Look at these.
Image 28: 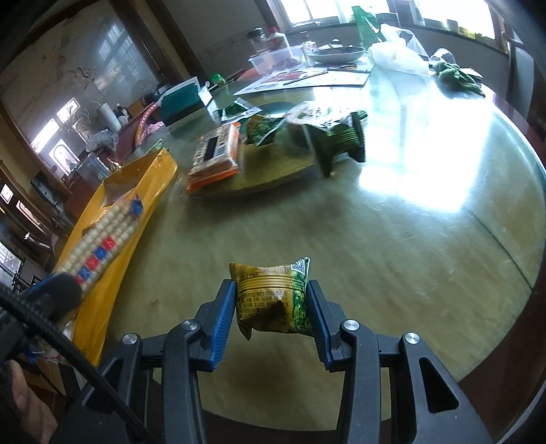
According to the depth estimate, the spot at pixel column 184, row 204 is two hundred seventy-nine millimetres from the camera.
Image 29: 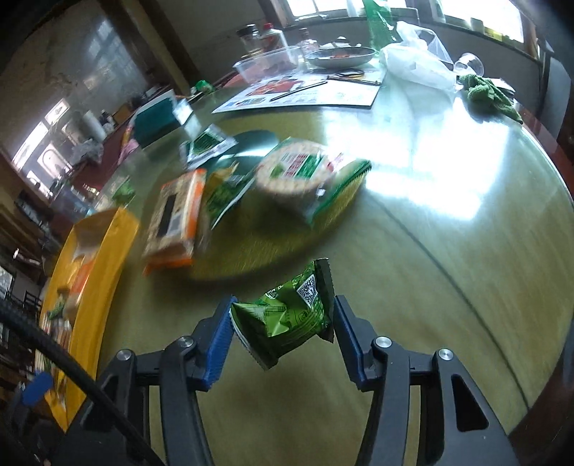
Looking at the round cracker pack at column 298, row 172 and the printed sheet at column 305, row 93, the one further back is the printed sheet.
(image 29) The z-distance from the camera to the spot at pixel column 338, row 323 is ninety-two millimetres.
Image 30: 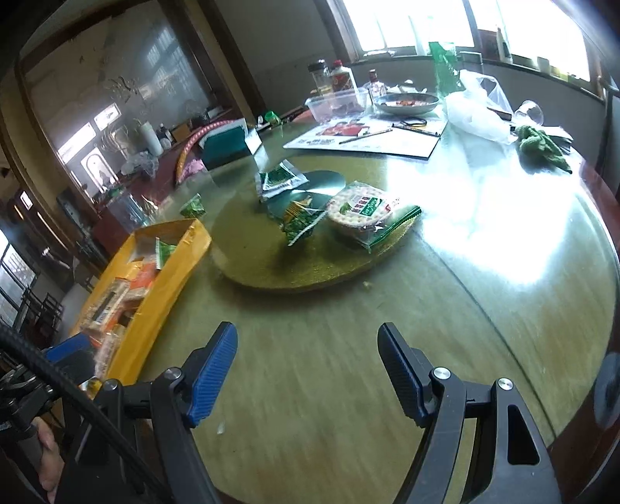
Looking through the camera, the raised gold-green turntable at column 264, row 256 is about two hundred eighty millimetres away.
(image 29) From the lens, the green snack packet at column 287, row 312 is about ninety-seven millimetres away.
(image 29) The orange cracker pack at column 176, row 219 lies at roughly one hundred ninety-three millimetres from the camera.
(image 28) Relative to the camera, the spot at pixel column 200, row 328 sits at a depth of seventy-four millimetres.
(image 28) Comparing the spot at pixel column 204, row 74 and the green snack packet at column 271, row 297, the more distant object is the spot at pixel column 204, row 74.
